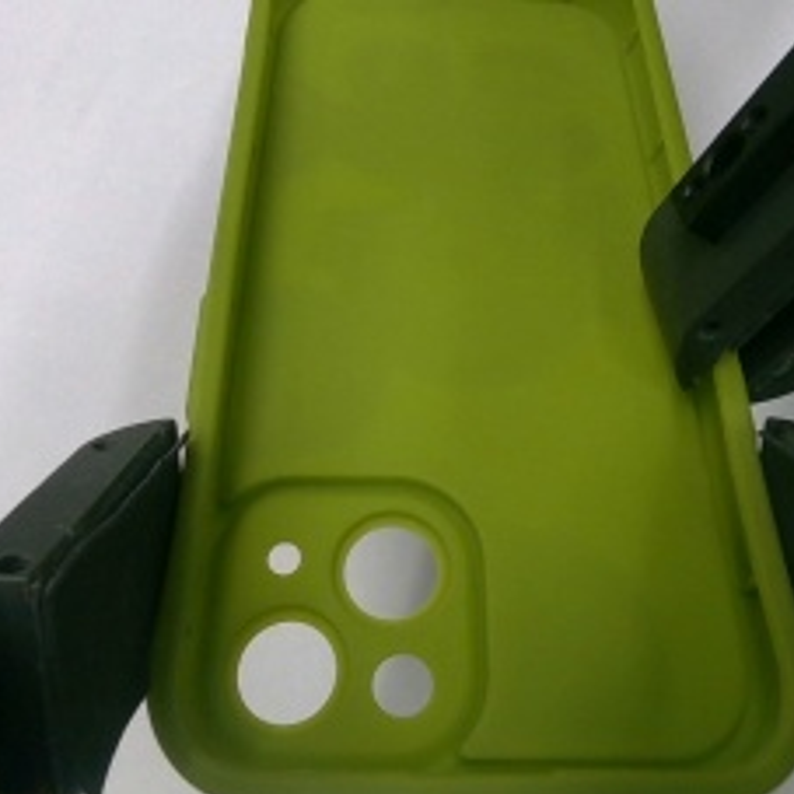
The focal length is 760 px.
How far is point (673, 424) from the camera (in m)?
0.104
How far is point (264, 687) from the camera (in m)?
0.183
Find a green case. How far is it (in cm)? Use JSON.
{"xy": [438, 400], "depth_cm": 11.0}
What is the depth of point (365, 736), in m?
0.087
